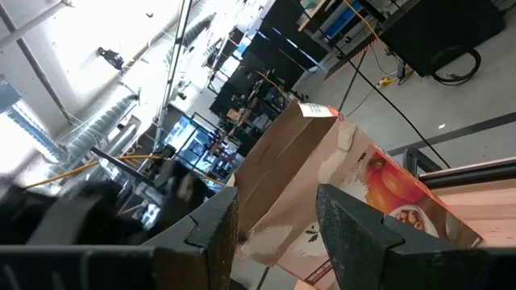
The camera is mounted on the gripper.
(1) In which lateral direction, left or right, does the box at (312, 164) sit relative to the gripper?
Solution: right
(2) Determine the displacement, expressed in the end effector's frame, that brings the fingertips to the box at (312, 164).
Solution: right by 52 mm, down by 65 mm, forward by 170 mm
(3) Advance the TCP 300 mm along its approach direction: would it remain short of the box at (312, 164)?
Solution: nope
